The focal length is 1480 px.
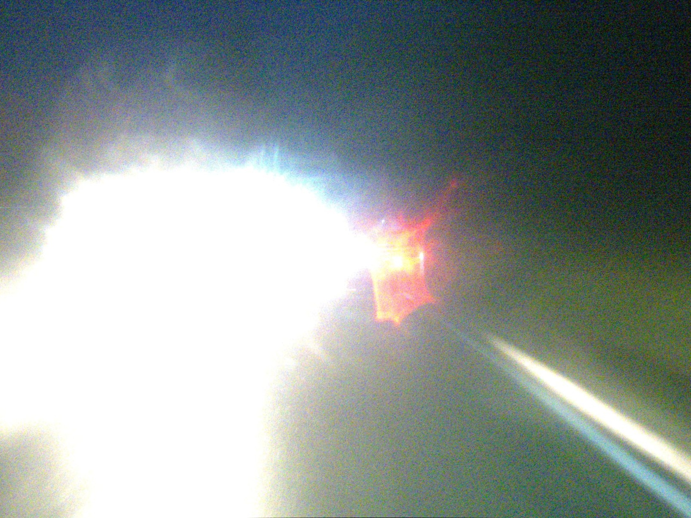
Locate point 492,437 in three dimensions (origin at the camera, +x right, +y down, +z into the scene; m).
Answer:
(1.13, 1.36, 11.37)

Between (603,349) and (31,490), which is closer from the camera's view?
(31,490)

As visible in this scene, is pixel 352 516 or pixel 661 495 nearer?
pixel 352 516

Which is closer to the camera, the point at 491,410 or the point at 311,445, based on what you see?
the point at 311,445

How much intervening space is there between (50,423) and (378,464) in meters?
3.09

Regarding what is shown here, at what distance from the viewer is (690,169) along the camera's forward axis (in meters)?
31.3

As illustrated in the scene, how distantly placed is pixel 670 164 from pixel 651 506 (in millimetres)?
23575

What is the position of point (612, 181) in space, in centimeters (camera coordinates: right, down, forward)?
(695, -201, 3848)

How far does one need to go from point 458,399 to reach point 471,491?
5.10 metres

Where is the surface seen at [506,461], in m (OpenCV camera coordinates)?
(1.11, 1.39, 10.20)

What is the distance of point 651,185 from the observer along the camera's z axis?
3398cm

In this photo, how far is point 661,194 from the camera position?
3133 centimetres

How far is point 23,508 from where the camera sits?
8283 millimetres

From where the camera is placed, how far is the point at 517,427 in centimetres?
1205

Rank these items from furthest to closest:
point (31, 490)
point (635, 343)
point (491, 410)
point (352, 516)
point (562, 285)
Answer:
1. point (562, 285)
2. point (635, 343)
3. point (491, 410)
4. point (31, 490)
5. point (352, 516)

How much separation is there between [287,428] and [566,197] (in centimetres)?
3600

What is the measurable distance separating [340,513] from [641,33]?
84.8ft

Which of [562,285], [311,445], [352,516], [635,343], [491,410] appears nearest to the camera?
[352,516]

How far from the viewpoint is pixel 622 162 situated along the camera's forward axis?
38645mm

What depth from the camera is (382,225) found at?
27.0m

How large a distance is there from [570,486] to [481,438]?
6.52 feet

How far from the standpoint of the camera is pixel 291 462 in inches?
387

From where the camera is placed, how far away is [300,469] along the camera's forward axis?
9.76 metres
